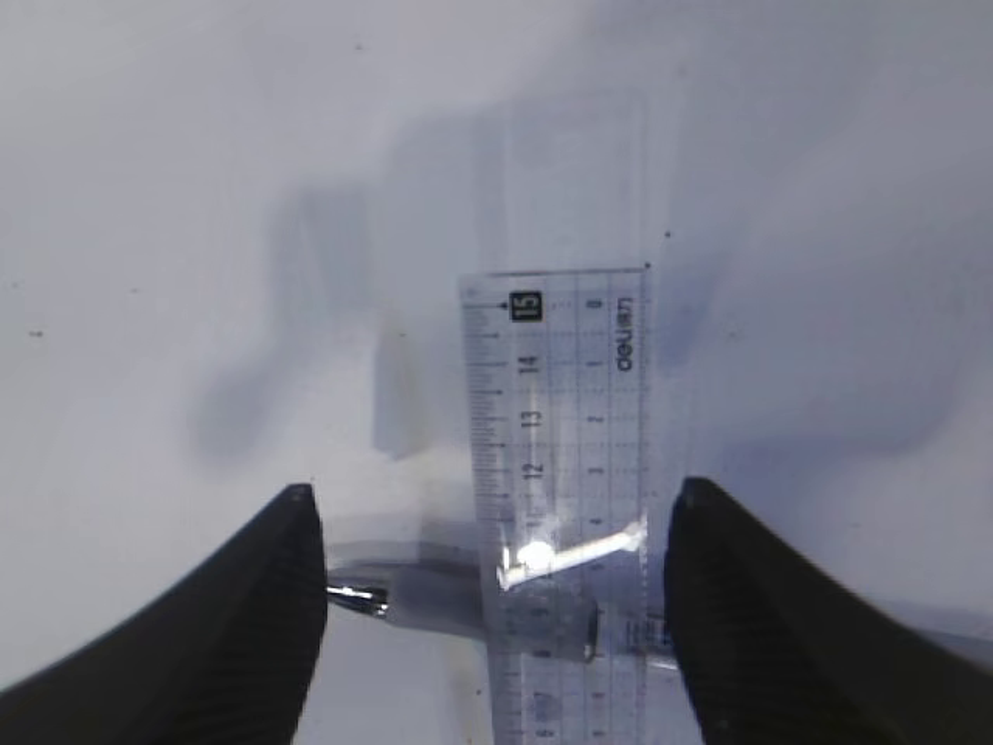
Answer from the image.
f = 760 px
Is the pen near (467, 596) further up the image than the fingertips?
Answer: No
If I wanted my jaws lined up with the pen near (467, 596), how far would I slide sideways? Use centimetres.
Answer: Left by 0.4 centimeters
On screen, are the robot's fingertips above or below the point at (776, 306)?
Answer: Below
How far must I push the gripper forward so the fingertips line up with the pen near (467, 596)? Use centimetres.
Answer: 1.5 centimeters
